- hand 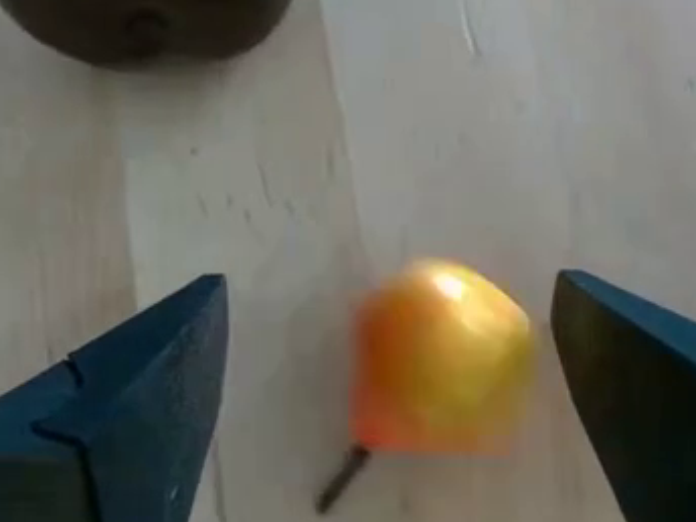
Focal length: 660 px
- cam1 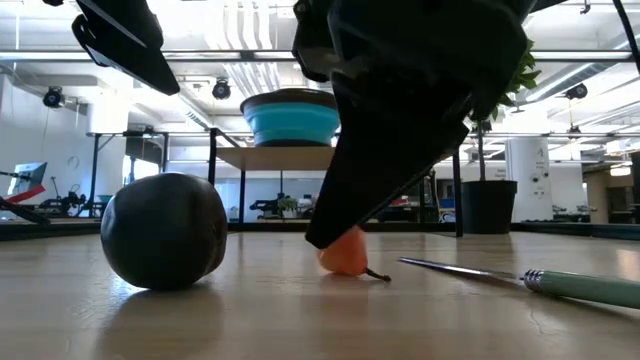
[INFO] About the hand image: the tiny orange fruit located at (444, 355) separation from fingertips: 1 centimetre
